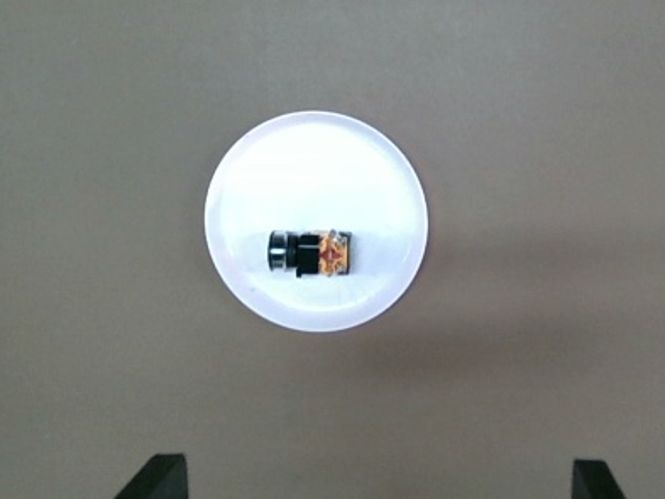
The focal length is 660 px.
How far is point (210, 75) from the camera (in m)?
0.54
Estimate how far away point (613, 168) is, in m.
0.55
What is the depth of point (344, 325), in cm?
55.5
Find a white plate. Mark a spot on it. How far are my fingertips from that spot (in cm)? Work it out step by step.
Where the fingertips would meet: at (385, 476), depth ~ 16.4 cm
White plate: at (307, 171), depth ~ 54.3 cm
Ahead = object depth - fingertip depth = 54.3 - 16.4 = 37.9 cm
Right of the fingertips ~ -9.0 cm
Down from the fingertips ~ -11.5 cm
Straight-line distance = sqrt(ahead**2 + right**2 + down**2) = sqrt(37.9**2 + (-9.0)**2 + (-11.5)**2) = 40.6 cm
